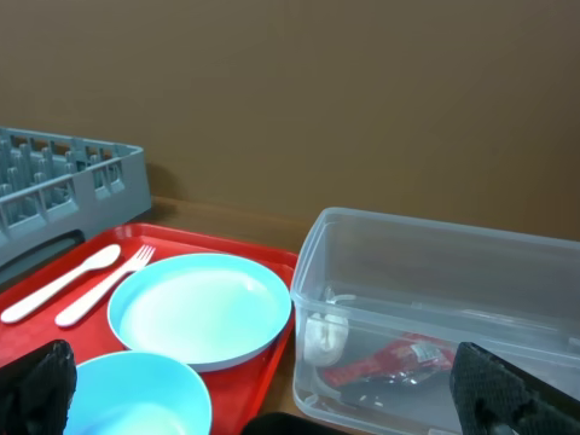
Along the approach vector, what's the offset from the TCP to the pale blue plate at (201, 308)? I need it in inches. Roughly is fine. Format: JSON
Answer: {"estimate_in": 10}
Lateral shift needed to align the end effector with the blue bowl at (141, 393)? I need it in inches. Roughly is fine. Format: JSON Count left as positive.
Answer: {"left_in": 4}
Fingertips: closer than 4 inches to the red wrapper? Format: JSON
Answer: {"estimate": false}
